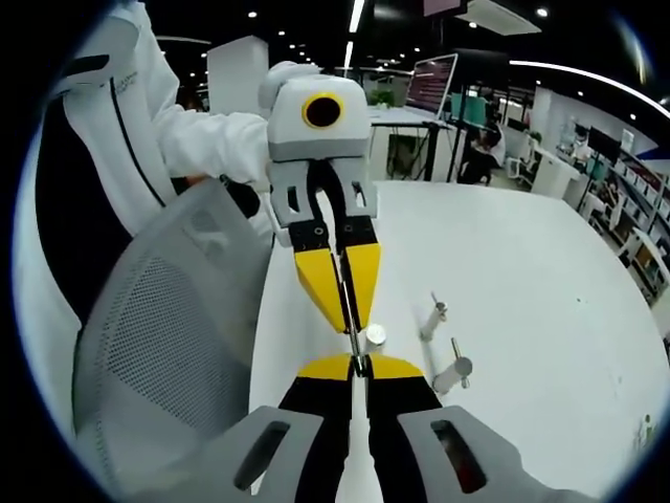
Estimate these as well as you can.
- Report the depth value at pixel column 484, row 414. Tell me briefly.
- Somewhere near 6.5 inches.
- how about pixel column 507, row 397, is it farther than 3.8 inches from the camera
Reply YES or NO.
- YES.
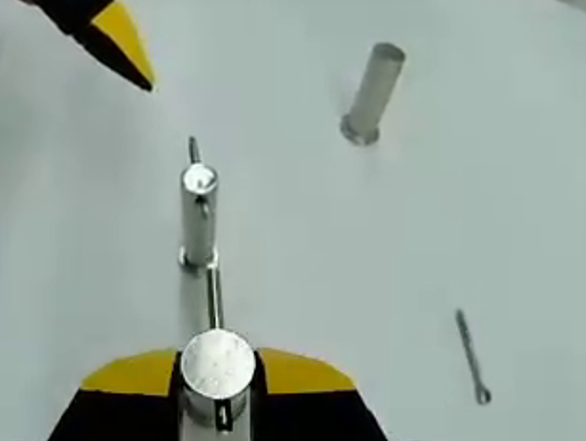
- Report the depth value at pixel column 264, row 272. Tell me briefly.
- Somewhere near 7.6 inches.
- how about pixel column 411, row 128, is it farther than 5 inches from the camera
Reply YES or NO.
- YES.
